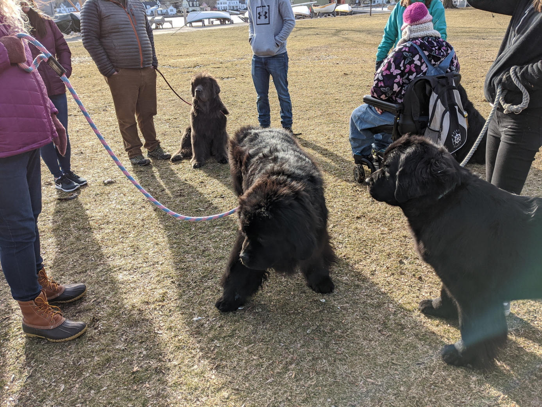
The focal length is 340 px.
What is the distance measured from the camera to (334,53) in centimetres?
1508

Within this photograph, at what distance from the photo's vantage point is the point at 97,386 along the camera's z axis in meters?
2.06

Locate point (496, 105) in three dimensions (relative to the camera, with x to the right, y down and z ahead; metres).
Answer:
(1.54, -0.67, 2.30)

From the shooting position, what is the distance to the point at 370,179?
7.64 feet

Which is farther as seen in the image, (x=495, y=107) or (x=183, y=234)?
(x=183, y=234)

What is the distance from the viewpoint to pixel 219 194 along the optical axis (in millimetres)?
4391

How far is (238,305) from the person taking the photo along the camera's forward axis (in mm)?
2607

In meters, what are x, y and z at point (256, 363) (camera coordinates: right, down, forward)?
(-0.09, 1.03, 2.16)

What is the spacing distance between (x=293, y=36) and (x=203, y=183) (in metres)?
21.3

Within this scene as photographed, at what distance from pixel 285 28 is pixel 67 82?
3947mm

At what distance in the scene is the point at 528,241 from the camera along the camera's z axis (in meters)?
1.80

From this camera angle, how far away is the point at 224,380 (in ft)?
6.77

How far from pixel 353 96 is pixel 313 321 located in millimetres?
7007

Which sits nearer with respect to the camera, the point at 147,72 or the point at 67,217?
the point at 67,217

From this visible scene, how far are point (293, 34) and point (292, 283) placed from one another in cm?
2471

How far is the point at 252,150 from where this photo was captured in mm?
2943

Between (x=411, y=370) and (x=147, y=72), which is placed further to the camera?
(x=147, y=72)

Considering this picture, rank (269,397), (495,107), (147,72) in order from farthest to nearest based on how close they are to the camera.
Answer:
1. (147,72)
2. (495,107)
3. (269,397)

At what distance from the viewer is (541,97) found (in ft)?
6.82

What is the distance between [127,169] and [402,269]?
4246 mm

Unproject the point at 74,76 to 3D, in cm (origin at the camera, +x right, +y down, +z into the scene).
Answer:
(-741, -477, 1264)

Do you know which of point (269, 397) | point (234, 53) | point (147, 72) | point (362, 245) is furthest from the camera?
point (234, 53)

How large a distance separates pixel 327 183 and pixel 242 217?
8.08ft
